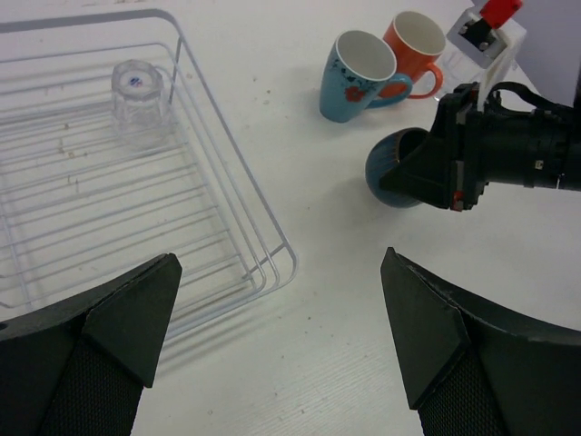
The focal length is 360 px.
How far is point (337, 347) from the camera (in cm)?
39.0
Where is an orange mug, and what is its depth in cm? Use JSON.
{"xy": [414, 36], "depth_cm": 50.8}
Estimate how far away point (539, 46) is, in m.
0.696
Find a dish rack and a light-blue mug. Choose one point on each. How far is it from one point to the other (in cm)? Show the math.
Dish rack: at (93, 204), depth: about 37.8 cm
Light-blue mug: at (361, 63), depth: about 46.3 cm
Offset in the image plane: about 35.8 cm
Depth offset = 46.3 - 37.8 = 8.5 cm
Straight-line distance = sqrt(offset in the image plane^2 + depth offset^2) = sqrt(35.8^2 + 8.5^2) = 36.8 cm
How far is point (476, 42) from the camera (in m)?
0.256
